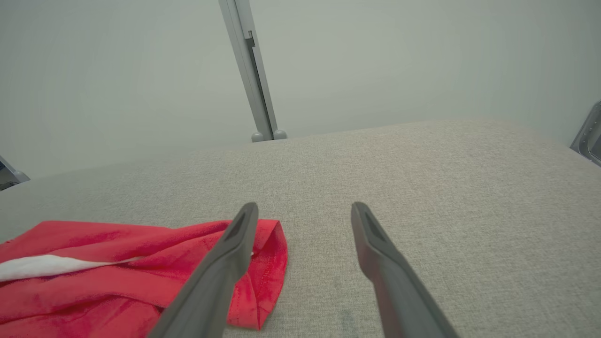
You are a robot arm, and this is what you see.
(1) How much extra distance from the camera does the surface at (x=508, y=60) have compared with the hem located at (x=263, y=267), in inches? Just the number.
Solution: 15.2
(2) I want to know how far the surface at (x=89, y=176) is from the camera. Answer in inches. Just the number.
Solution: 15.9
(3) Using depth, how far is the hem located at (x=263, y=267) from the surface at (x=152, y=185), in inches? Just the number.
Solution: 9.6
(4) Looking at this photo, would you say the surface at (x=264, y=122) is nearer to the camera than the surface at (x=152, y=185)?
Solution: No
(5) Work out how far the surface at (x=264, y=296) is from the camera's viewpoint. Answer in inches. Just the number.
Solution: 6.7
